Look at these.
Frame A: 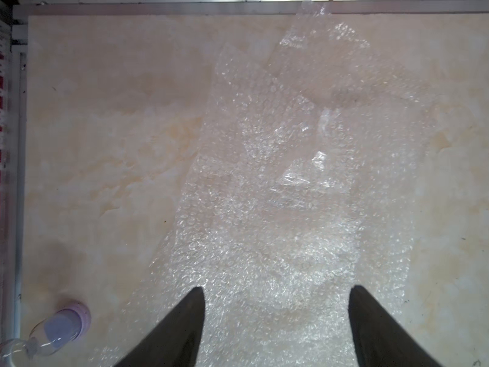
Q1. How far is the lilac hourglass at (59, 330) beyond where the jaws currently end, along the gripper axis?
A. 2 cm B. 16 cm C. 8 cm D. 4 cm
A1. C. 8 cm

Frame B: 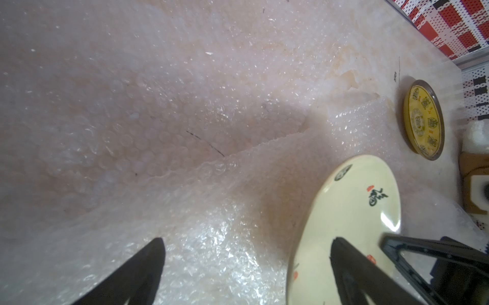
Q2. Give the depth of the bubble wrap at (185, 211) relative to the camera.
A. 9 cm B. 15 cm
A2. B. 15 cm

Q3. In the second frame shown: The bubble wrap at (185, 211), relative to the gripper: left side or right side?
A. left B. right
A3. A. left

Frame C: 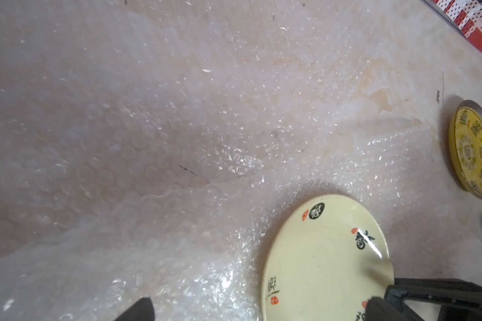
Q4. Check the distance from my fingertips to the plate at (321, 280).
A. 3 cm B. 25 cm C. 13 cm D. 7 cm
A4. C. 13 cm

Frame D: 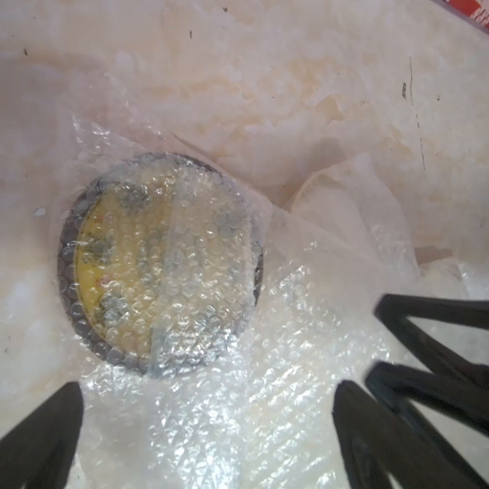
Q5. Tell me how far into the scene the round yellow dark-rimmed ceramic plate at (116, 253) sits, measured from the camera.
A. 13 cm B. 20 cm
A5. B. 20 cm

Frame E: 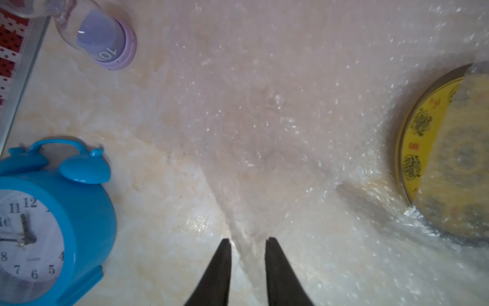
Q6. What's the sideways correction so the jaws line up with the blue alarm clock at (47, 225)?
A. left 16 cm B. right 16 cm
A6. A. left 16 cm

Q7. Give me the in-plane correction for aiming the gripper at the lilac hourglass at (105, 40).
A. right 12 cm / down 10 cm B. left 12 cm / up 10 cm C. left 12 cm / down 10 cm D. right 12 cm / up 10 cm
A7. B. left 12 cm / up 10 cm

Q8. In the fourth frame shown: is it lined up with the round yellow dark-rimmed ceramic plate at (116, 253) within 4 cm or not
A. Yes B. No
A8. B. No

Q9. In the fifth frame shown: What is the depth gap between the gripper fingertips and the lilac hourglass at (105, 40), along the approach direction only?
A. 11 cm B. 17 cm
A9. A. 11 cm

